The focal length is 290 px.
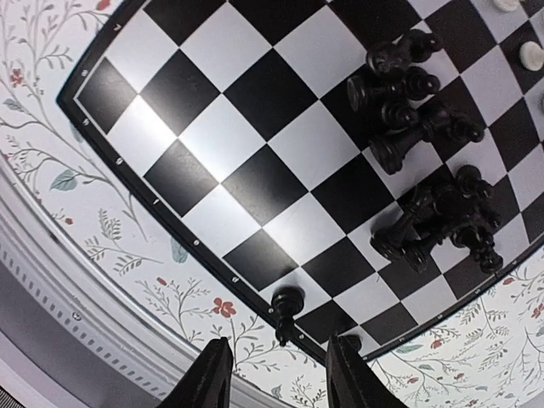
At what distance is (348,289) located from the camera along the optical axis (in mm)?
162

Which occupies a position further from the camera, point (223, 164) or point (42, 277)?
point (42, 277)

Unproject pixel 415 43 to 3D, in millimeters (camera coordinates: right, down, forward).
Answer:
(60, -67, 100)

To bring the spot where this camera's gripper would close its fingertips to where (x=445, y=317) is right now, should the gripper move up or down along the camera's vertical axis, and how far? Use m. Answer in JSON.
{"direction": "down", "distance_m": 0.028}

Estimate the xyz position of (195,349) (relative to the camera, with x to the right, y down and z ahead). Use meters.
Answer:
(-0.068, 0.128, 0.224)

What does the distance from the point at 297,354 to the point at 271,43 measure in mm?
218

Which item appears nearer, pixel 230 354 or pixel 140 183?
pixel 230 354

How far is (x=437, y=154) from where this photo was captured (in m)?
0.127

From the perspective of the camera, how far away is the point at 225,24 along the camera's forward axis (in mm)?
113

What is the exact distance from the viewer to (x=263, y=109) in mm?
128

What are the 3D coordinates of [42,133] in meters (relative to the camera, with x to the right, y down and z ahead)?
(-0.167, -0.049, 0.159)

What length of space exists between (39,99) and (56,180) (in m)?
0.061

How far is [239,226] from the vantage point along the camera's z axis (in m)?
0.152

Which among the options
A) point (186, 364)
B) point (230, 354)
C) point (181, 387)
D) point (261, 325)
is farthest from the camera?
point (186, 364)

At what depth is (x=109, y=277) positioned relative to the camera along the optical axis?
0.201 metres

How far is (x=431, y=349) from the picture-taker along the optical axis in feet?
0.669

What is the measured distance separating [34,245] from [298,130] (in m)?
0.249

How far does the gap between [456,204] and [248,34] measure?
0.440ft

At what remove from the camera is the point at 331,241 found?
151 millimetres

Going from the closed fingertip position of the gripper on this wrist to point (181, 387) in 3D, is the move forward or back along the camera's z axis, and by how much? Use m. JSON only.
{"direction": "back", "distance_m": 0.031}

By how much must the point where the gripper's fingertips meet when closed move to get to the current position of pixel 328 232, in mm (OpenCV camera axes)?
(27, -37, 55)

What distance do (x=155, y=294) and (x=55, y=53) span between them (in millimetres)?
188

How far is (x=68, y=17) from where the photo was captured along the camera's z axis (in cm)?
12.7

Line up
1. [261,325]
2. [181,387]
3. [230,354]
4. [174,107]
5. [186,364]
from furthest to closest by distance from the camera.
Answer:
[186,364] → [261,325] → [174,107] → [230,354] → [181,387]

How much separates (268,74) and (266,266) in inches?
3.97

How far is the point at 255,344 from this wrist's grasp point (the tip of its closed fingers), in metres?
0.135

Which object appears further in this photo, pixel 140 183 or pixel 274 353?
pixel 274 353
